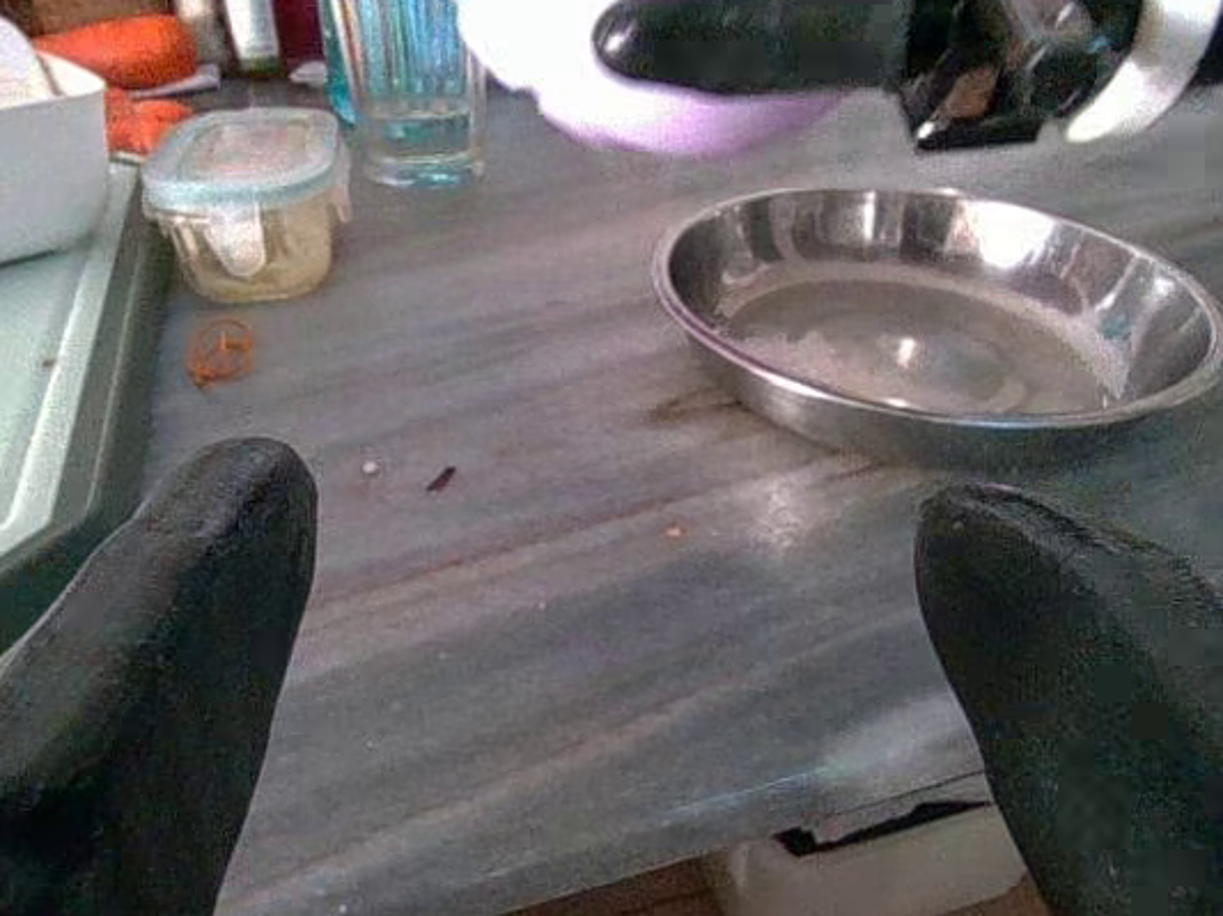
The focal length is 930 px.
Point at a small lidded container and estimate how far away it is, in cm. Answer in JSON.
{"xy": [246, 196], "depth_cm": 29.9}
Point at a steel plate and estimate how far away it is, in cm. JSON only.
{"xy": [944, 322], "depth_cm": 29.4}
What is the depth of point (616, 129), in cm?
18.9
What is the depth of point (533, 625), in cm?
19.7
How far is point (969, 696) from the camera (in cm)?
9.0
